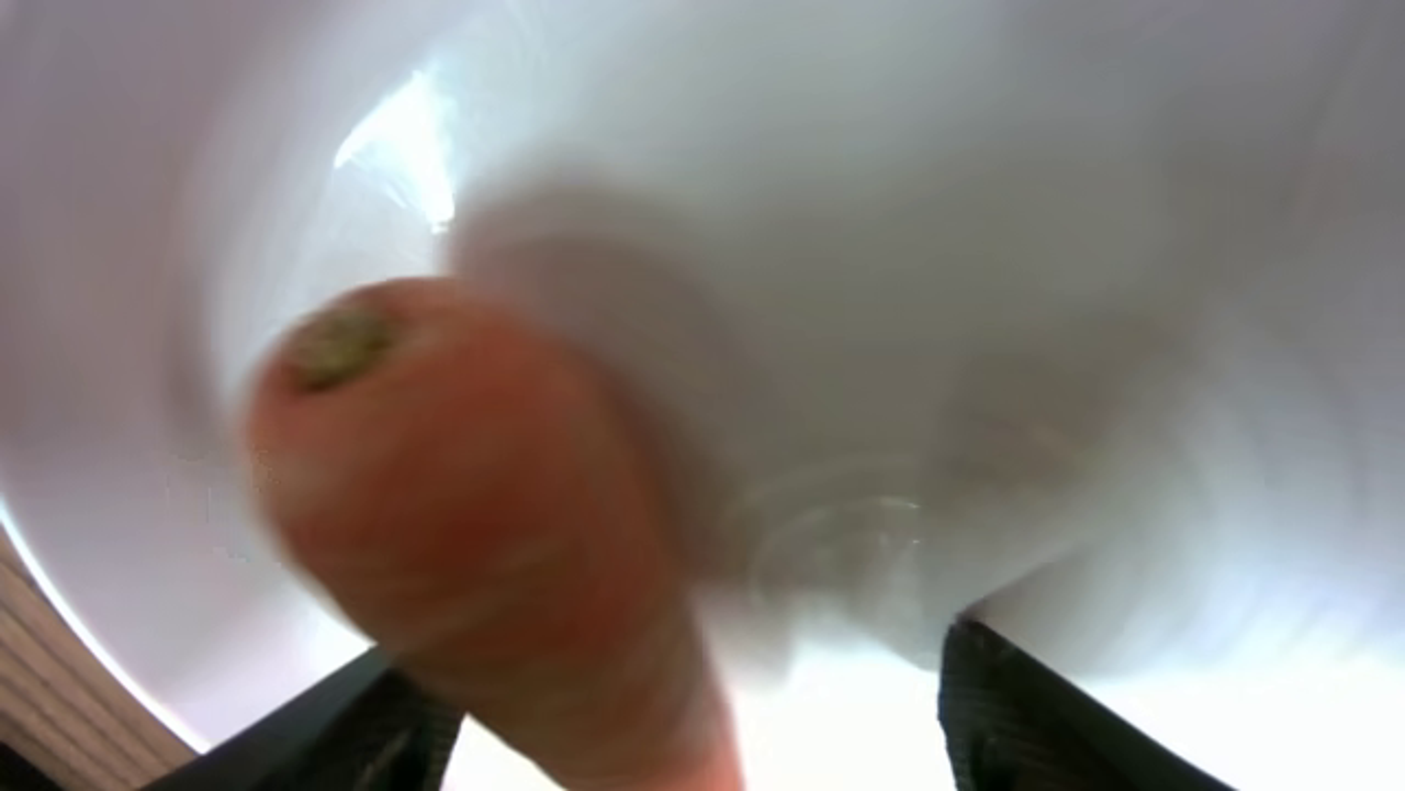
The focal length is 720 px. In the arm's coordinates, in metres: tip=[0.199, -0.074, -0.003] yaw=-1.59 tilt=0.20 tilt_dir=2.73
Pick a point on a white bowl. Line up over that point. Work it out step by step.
White bowl: at (1021, 286)
Spot straight below the gripper: (697, 649)
Offset right in the picture: about 0.029 m
Offset up in the picture: about 0.054 m
Picture right, in the arm's axes = (cos(yaw), sin(yaw)) = (cos(-1.59), sin(-1.59)) = (-0.019, -1.000)
Picture up, in the arm's axes = (-sin(yaw), cos(yaw)) = (1.000, -0.019)
Move = offset right * picture right + offset up * picture up = 0.029 * (-0.019, -1.000) + 0.054 * (1.000, -0.019) = (0.053, -0.030) m
New position = tip + move = (0.199, -0.074) + (0.053, -0.030) = (0.252, -0.104) m
Length of the move = sqrt(0.053^2 + (-0.030)^2) = 0.061 m
Lined up to begin with (within 0.02 m)? 0.061 >= 0.02, so no
